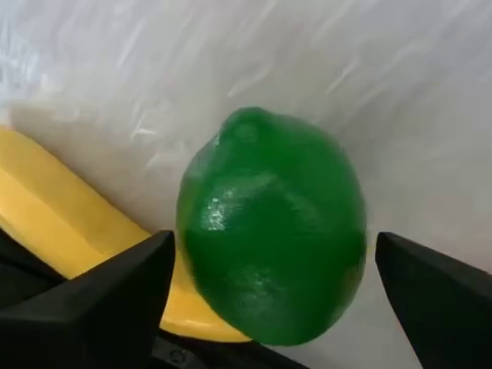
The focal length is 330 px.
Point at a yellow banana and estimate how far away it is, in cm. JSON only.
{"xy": [29, 195], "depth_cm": 13.8}
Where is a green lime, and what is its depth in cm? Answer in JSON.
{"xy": [270, 241], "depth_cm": 9.7}
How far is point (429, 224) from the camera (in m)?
0.151
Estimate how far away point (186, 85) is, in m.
0.136
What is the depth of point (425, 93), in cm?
12.5
